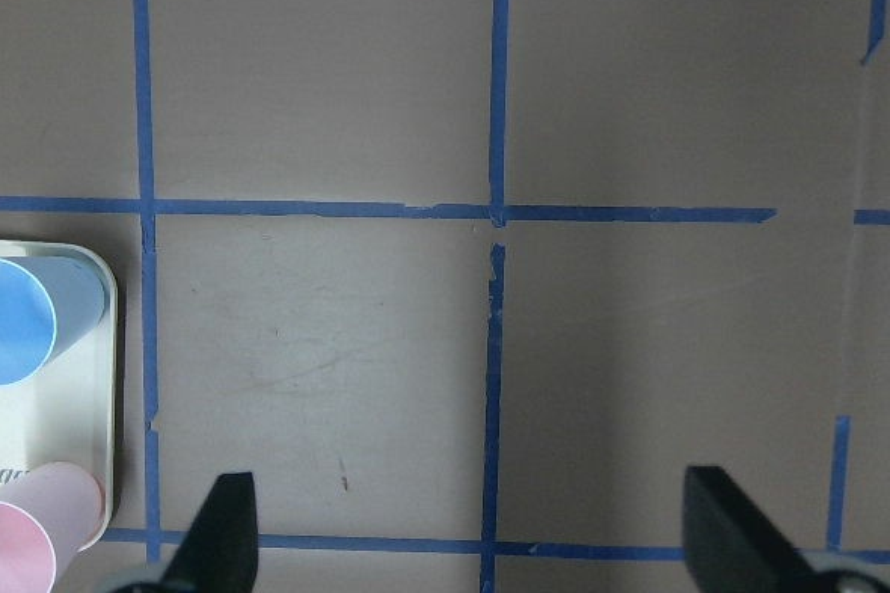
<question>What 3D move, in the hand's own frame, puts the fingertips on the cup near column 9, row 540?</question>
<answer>28.3 centimeters to the left, then 18.1 centimeters down, then 28.4 centimeters forward</answer>
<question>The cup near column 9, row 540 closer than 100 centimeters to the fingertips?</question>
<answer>yes</answer>
